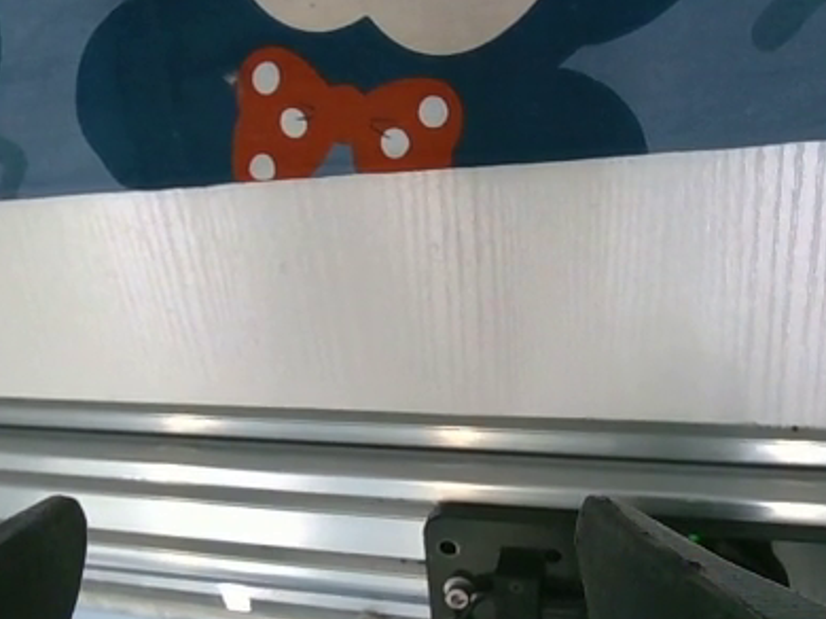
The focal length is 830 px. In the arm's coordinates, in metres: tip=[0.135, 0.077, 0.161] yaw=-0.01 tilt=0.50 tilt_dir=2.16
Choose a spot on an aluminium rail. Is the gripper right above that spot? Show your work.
Aluminium rail: at (308, 448)
Where the gripper would land: (468, 256)
Error right in the image ≈ -0.060 m
Error up in the image ≈ -0.089 m
Image right, in the arm's axes = (cos(yaw), sin(yaw)) = (cos(-0.01), sin(-0.01)) = (1.000, -0.010)
Image up, in the arm's axes = (-sin(yaw), cos(yaw)) = (0.010, 1.000)
Move = error right × image right + error up × image up = -0.060 × (1.000, -0.010) + (-0.089) × (0.010, 1.000) = (-0.061, -0.088) m
New position = tip + move = (0.135, 0.077) + (-0.061, -0.088) = (0.074, -0.011) m
Distance to move = √((-0.061)² + (-0.088)²) = 0.107 m
Lined up (within 0.02 m)? 0.107 ≥ 0.02, so no
